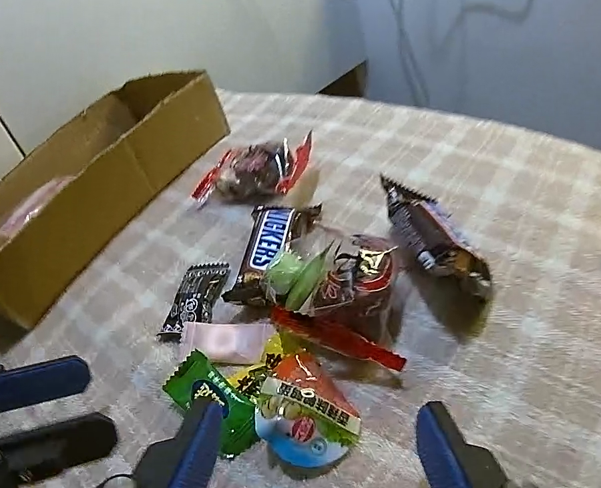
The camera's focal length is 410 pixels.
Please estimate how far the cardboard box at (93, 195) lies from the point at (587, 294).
0.312 m
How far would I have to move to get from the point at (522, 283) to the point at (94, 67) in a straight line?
0.479 m
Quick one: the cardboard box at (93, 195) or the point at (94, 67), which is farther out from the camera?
The point at (94, 67)
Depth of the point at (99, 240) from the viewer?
0.288 m
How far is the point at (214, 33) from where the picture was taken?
0.518 m
